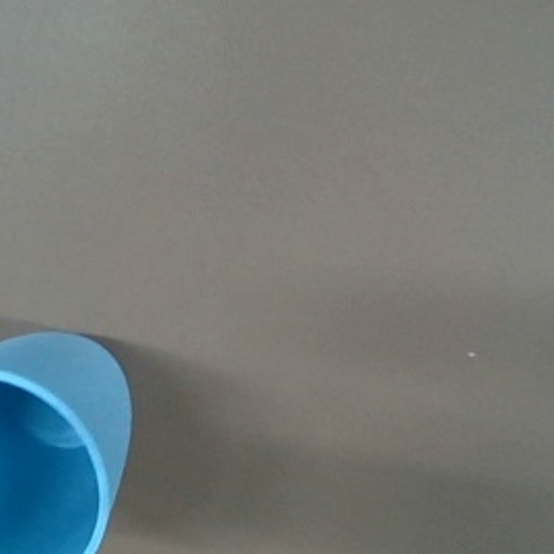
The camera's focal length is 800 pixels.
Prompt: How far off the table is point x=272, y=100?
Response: ~0.000 meters

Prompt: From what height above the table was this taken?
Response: ~0.331 meters

